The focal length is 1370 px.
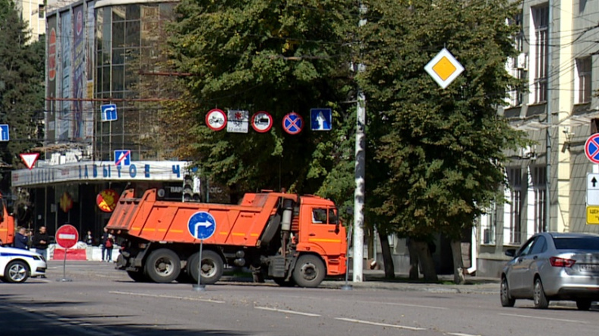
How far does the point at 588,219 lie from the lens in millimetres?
29927

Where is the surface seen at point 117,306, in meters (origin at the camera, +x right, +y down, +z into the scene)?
(-2.94, 2.23, 22.05)

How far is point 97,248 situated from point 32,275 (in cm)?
3250

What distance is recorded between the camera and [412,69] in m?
38.6

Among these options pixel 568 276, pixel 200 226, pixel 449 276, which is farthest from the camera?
pixel 449 276

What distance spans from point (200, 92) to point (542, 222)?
38.5 ft

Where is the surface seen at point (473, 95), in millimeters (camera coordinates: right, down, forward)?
(4956, -2069, 38932)

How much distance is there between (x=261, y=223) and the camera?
38.1 m

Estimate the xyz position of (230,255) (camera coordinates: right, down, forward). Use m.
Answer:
(-1.94, 2.44, 38.14)

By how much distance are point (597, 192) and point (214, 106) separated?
16.4 m

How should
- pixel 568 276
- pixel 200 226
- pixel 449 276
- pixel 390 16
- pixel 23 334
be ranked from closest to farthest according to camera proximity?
pixel 23 334
pixel 568 276
pixel 200 226
pixel 390 16
pixel 449 276

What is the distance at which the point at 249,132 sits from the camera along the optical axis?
4220 centimetres

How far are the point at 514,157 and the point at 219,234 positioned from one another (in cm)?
1224

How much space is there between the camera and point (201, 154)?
45.9 metres

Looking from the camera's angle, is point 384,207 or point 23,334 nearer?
point 23,334

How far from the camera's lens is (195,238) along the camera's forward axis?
3716 centimetres

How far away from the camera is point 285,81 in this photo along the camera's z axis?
4123 centimetres

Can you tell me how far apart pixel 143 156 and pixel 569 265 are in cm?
5718

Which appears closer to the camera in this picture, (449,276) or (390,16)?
(390,16)

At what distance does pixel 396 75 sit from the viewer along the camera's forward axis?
3916 cm

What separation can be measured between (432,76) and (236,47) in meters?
6.38

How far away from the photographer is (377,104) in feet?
132

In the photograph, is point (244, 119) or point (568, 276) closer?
point (568, 276)
